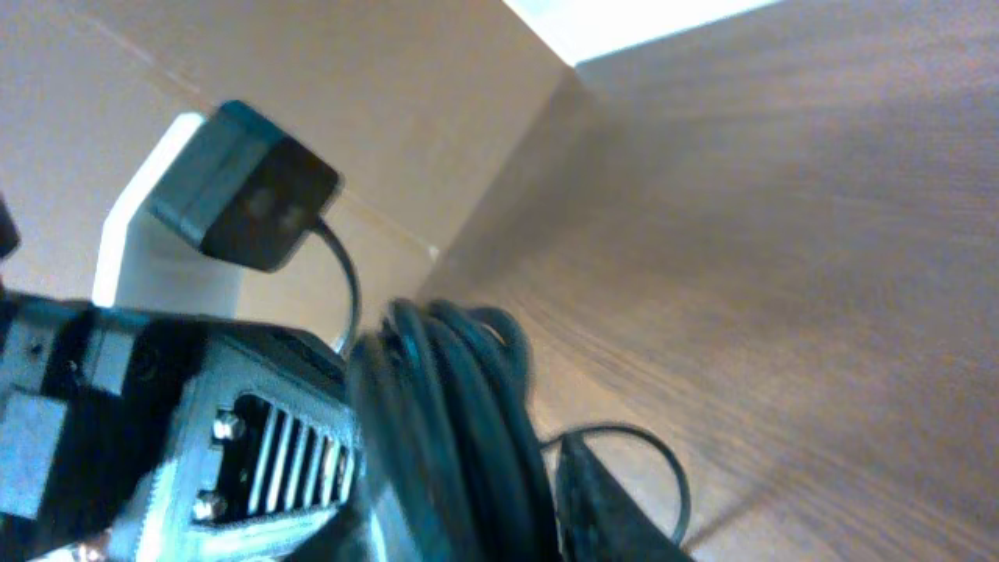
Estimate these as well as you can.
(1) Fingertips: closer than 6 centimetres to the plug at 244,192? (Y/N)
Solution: N
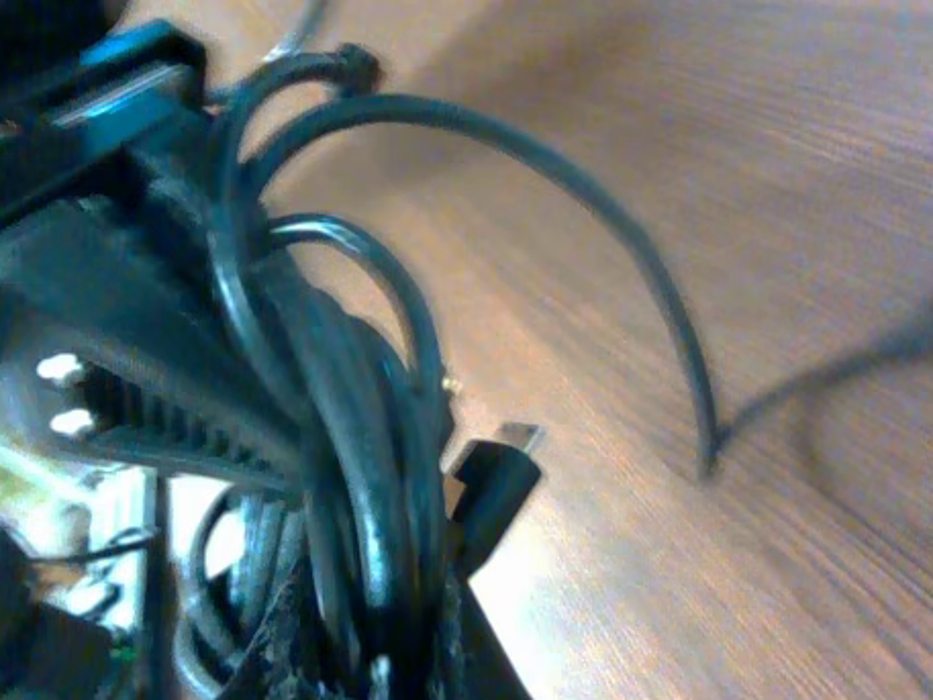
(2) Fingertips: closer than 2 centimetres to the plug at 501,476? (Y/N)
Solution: N
